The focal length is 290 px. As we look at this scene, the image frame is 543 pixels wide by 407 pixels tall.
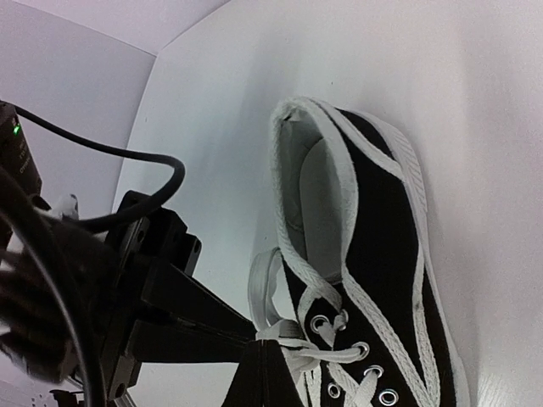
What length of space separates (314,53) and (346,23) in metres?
0.04

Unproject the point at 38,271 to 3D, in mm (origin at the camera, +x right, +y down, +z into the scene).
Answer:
(-46, 14, 45)

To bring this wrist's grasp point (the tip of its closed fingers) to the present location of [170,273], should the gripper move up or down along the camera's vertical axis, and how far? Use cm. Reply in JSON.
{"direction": "up", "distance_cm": 2.2}

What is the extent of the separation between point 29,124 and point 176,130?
375 mm

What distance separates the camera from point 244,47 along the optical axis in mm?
334

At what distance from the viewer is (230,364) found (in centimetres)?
24.4

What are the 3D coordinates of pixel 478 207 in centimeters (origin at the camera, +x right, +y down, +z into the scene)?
(11.7, 0.2, 13.2)

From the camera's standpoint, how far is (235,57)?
344 mm

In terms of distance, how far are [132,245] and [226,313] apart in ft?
0.18

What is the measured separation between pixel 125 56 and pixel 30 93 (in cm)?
25.0

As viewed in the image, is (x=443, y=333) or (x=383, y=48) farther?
(x=383, y=48)

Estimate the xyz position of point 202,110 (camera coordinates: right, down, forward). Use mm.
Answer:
(-85, -126, 374)

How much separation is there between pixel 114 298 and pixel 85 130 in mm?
594

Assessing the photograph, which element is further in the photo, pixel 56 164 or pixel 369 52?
pixel 56 164

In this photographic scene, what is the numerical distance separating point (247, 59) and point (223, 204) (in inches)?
6.98

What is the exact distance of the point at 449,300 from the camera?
0.13 metres

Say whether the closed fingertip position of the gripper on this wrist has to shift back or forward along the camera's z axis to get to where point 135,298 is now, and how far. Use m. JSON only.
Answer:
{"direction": "forward", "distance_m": 0.020}

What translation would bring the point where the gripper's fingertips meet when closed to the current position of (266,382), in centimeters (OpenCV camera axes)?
(0.1, -0.5, -2.6)

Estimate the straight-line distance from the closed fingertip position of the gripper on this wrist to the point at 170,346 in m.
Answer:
0.04

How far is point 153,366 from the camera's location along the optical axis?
355 millimetres

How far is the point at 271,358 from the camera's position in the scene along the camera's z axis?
3.09 inches

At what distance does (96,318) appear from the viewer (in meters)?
0.11

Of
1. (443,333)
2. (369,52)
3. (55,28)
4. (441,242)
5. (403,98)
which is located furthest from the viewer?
(55,28)

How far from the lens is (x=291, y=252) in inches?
5.36

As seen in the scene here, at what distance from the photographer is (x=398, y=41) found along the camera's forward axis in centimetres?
18.3

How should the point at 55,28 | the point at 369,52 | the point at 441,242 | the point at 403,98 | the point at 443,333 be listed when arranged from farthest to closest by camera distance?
1. the point at 55,28
2. the point at 369,52
3. the point at 403,98
4. the point at 441,242
5. the point at 443,333
